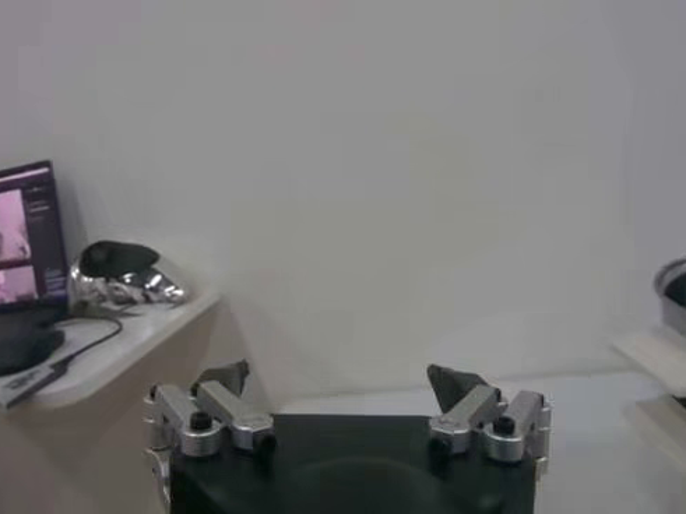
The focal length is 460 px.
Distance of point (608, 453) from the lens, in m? ~0.510 m
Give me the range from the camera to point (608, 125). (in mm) ~622 mm
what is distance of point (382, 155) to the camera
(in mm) ~676 mm
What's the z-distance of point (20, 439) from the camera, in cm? ~89.7 cm
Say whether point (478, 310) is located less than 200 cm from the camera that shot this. yep
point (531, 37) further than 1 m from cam nope
